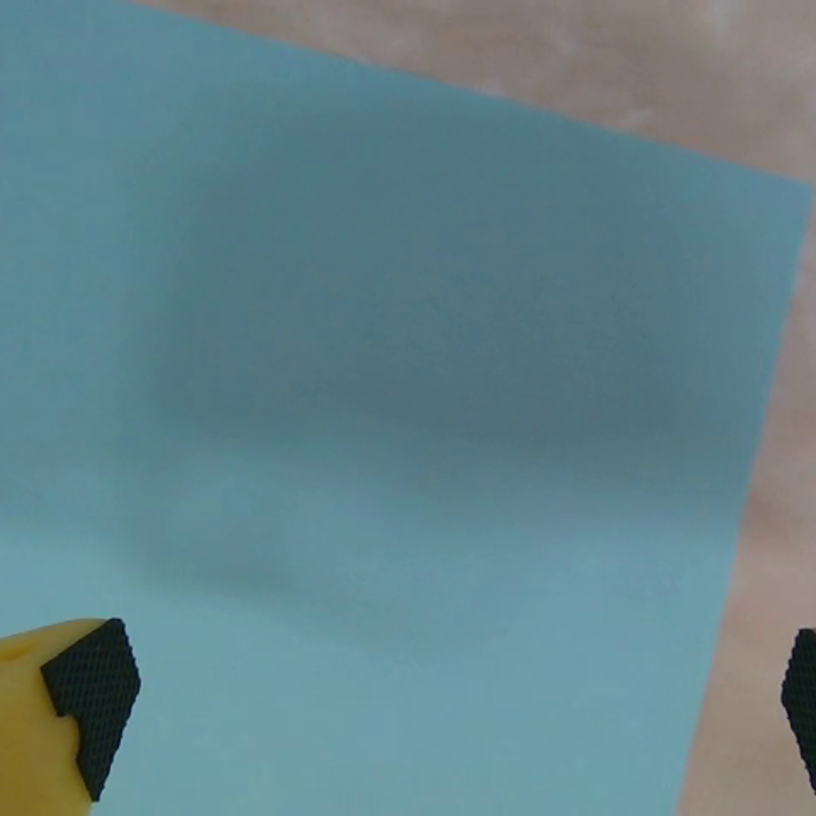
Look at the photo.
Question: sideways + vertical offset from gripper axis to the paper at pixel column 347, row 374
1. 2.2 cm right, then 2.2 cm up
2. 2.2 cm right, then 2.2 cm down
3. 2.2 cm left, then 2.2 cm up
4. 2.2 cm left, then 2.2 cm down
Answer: 3

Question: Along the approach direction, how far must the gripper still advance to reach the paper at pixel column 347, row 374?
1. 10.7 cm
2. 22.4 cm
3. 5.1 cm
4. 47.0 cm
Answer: 3

